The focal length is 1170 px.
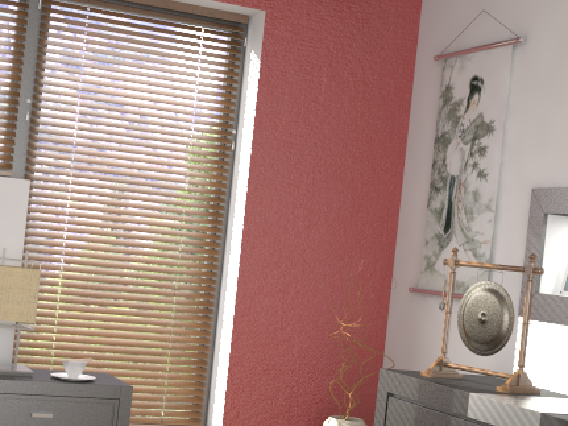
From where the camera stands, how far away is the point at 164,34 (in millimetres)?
5446

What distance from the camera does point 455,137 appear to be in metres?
5.24

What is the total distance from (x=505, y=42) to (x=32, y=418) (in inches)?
96.8

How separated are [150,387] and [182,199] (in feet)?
2.91

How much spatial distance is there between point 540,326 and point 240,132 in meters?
1.76

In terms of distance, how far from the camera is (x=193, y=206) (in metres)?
5.43

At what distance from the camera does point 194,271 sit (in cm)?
546

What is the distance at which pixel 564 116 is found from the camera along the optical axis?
14.9 feet

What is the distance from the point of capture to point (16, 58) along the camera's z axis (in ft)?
16.9

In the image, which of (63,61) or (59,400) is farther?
(63,61)

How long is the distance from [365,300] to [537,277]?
1220 millimetres

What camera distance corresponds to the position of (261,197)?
539 centimetres

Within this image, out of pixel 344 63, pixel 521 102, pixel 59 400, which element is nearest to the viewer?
pixel 59 400

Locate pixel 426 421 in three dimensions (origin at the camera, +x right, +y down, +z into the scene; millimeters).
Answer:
(508, 743, 4137)

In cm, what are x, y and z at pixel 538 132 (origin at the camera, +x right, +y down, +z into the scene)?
(102, -32, 469)

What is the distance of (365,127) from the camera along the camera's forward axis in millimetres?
5593

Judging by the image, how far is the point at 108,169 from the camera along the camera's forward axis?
5297 millimetres

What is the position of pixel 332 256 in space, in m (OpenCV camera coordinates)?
(0.23, 0.21, 5.53)

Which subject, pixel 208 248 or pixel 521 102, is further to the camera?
pixel 208 248

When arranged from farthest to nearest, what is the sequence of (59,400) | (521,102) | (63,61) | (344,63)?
(344,63) → (63,61) → (521,102) → (59,400)

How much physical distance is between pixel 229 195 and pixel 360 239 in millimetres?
656

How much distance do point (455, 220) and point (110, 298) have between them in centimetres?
159

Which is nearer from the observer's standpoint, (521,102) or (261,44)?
(521,102)
